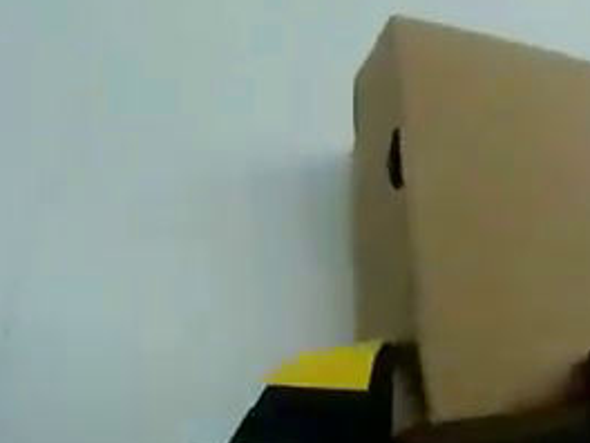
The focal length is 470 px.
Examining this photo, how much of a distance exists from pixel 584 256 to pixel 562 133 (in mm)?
48

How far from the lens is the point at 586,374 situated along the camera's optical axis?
10.5cm

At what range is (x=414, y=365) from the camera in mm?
113

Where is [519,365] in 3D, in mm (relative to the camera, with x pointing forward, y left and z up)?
(107, -54, -39)

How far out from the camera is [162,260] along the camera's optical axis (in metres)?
0.22

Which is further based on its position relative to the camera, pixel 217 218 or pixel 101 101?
pixel 101 101

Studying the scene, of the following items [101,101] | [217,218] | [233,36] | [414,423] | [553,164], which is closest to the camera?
[414,423]

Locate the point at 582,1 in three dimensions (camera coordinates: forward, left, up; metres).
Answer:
(0.398, -0.295, 0.238)

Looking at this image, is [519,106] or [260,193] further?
[260,193]

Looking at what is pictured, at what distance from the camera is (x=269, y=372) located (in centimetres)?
19.5

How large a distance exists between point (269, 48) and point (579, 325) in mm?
251

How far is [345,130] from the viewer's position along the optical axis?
0.27 meters

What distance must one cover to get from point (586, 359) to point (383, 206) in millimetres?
78

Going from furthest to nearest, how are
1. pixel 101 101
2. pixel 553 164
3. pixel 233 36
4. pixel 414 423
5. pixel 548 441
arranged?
pixel 233 36 > pixel 101 101 > pixel 548 441 > pixel 553 164 > pixel 414 423

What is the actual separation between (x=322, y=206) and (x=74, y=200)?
131mm

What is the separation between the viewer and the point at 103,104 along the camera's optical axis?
0.26 meters

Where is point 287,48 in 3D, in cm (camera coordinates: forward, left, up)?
(29.8, 0.9, 11.0)

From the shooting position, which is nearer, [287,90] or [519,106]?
[519,106]

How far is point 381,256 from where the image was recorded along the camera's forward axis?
0.15 metres

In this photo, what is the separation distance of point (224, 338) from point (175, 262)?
0.04 meters

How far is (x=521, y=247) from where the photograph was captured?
0.405 ft

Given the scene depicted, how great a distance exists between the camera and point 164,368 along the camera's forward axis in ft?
0.63

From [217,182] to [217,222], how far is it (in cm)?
2.3
